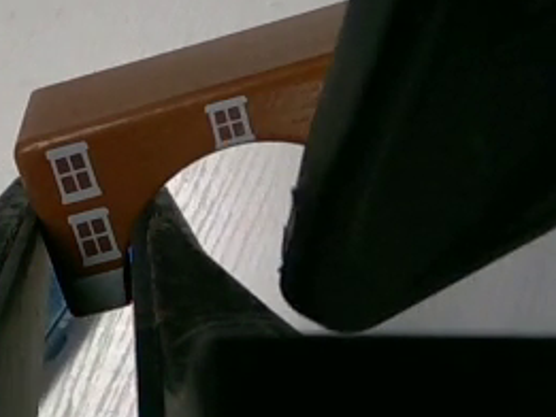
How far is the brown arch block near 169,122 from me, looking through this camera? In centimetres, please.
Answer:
The camera is 11.7 centimetres from the brown arch block near 169,122.
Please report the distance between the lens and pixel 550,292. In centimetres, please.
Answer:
Estimated at 32.8 centimetres.
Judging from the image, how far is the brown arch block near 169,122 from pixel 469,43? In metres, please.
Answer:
Looks like 0.062 metres.
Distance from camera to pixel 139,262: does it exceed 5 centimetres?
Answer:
Yes.
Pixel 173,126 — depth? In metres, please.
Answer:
Looks like 0.117 metres.
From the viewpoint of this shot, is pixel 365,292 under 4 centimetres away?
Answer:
No.
